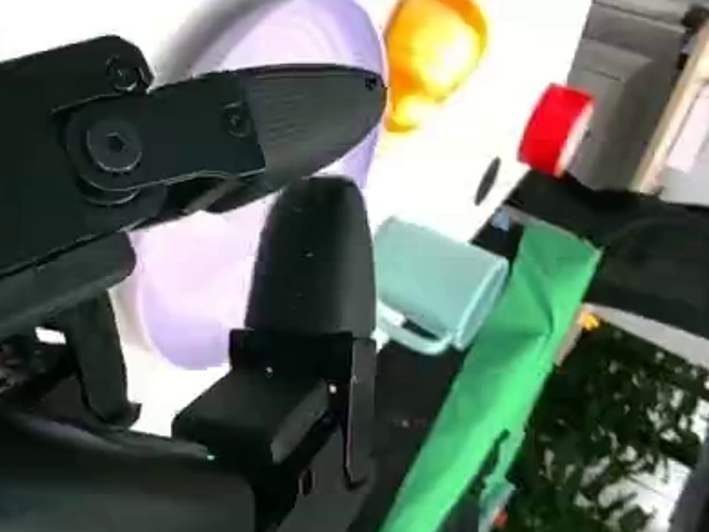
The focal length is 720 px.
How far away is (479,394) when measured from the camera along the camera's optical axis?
106.4 cm

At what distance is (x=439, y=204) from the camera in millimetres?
687

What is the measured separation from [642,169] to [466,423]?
4.837ft

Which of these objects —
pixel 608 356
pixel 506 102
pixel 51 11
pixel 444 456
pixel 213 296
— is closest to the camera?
pixel 51 11

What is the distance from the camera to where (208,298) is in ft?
1.218

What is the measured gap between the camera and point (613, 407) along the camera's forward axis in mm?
4351

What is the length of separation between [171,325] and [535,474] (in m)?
4.429

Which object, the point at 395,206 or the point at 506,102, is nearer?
the point at 395,206

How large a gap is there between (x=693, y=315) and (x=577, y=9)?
86.5cm

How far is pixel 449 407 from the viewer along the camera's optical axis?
103.7 centimetres

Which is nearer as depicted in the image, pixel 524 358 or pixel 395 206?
pixel 395 206

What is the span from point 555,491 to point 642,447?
574 millimetres

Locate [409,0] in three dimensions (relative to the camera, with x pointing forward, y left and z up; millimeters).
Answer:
(434, -31, 154)

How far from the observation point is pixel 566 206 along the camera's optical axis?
1.532m

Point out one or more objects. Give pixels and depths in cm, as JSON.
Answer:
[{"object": "plate", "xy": [209, 267], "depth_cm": 36.4}, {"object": "mug", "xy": [437, 282], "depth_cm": 55.2}]

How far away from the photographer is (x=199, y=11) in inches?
11.26

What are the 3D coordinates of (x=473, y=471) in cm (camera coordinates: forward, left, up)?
(105.6, -17.3, -30.4)

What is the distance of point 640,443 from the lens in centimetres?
440.0
